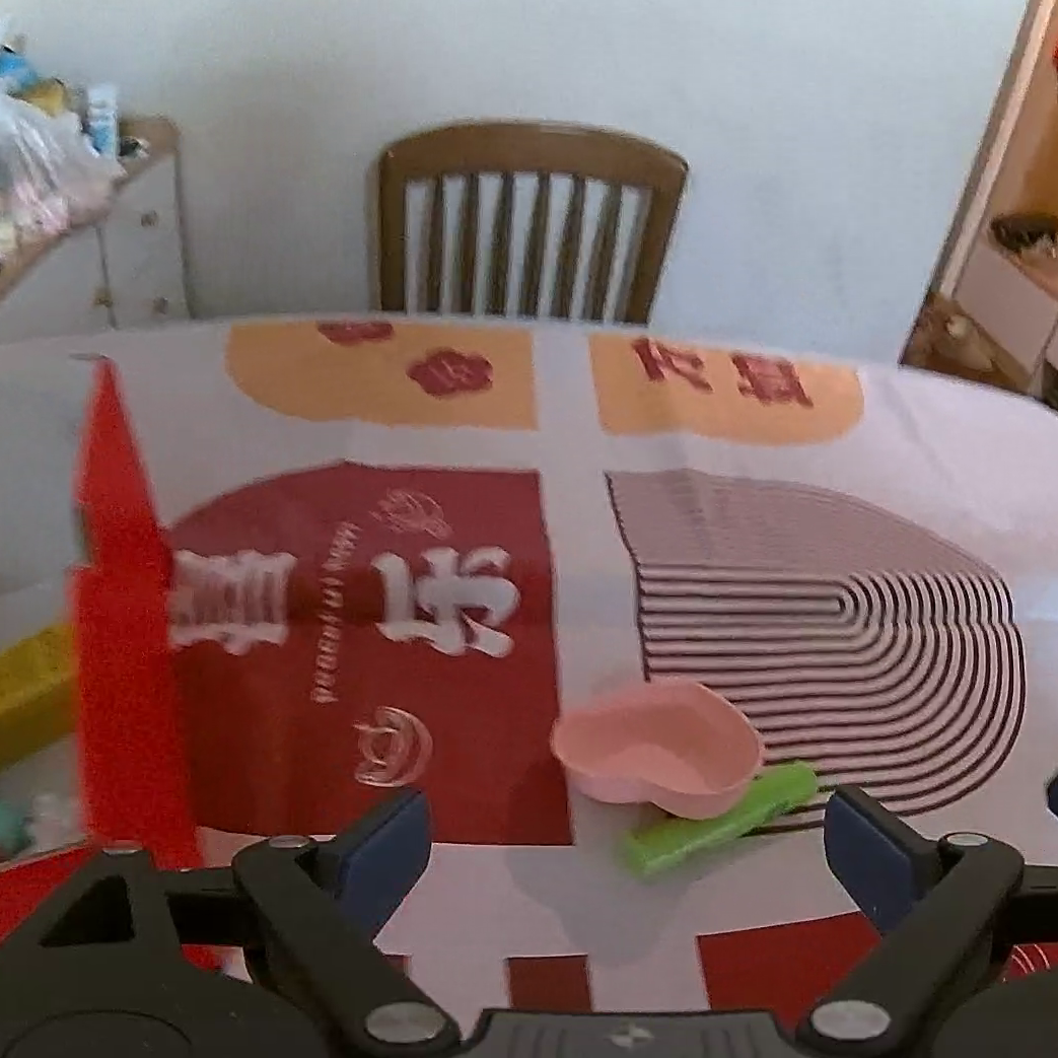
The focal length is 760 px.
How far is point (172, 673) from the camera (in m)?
0.265
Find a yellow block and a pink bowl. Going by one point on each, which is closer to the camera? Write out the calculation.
Yellow block: pixel (8, 703), depth ≈ 21.1 cm
Pink bowl: pixel (674, 745), depth ≈ 27.6 cm
Depths: 21.1 < 27.6
Closer: yellow block
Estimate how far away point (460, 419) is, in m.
0.426
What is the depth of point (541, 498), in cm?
38.9
